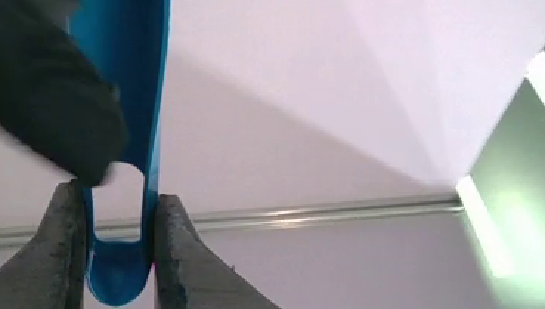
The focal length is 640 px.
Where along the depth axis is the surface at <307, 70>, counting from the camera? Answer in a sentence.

That's 87.5 centimeters.

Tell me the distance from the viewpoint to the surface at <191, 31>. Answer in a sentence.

It's 78.7 centimeters away.

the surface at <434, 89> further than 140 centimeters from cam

No

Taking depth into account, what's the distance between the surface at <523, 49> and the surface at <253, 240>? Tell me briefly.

approx 50.0 centimeters

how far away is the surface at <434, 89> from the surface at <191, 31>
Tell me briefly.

Estimated: 36.6 centimeters.

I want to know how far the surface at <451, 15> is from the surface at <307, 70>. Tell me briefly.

Close to 18.4 centimeters.

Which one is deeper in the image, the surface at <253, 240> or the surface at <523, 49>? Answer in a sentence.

My answer is the surface at <253, 240>.

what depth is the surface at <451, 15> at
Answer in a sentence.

It's about 84.0 centimeters away.

